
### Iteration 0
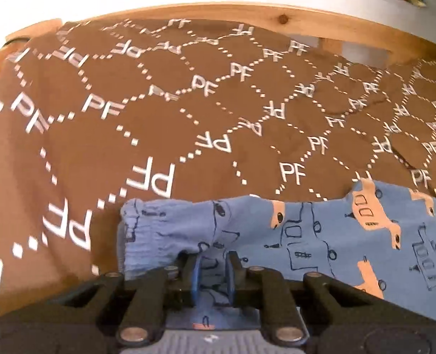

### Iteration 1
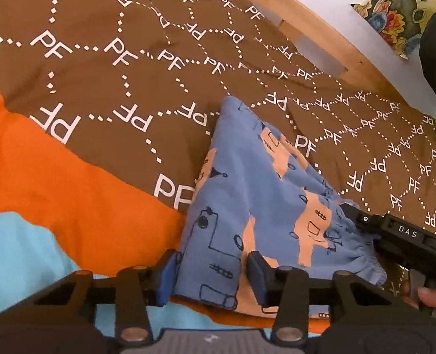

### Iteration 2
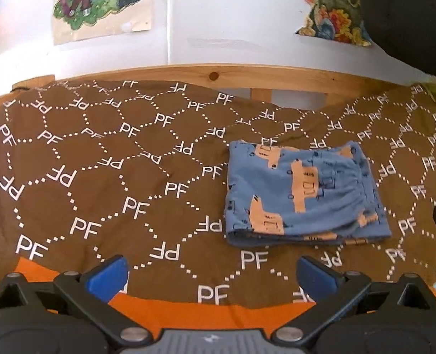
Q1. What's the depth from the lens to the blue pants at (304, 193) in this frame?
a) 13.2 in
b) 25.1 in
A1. a) 13.2 in

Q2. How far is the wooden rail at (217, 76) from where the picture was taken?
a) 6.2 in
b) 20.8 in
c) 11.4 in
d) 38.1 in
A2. b) 20.8 in

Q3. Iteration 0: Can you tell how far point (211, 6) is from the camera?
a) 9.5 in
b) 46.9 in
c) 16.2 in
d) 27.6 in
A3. c) 16.2 in

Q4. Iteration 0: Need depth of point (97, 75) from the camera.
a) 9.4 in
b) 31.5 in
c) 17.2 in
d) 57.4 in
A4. a) 9.4 in

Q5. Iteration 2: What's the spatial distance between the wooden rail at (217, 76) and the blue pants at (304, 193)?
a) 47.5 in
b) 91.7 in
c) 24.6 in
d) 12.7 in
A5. d) 12.7 in

